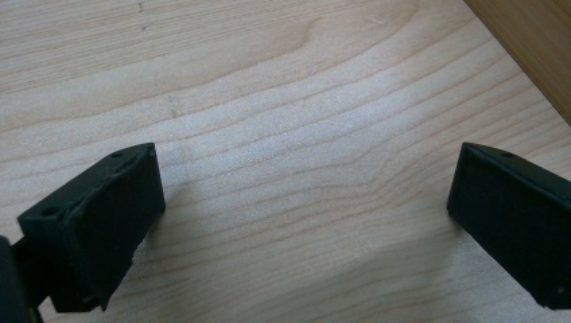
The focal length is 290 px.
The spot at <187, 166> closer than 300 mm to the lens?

Yes.

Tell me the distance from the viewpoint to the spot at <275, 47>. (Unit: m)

Close to 0.126 m.

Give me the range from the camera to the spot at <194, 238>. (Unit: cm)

Around 9.6 cm.

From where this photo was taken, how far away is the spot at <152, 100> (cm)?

I'd say 11.5 cm.

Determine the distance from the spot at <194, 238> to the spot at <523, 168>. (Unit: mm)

That's roughly 93 mm.

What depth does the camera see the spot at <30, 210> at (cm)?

Roughly 5.2 cm.

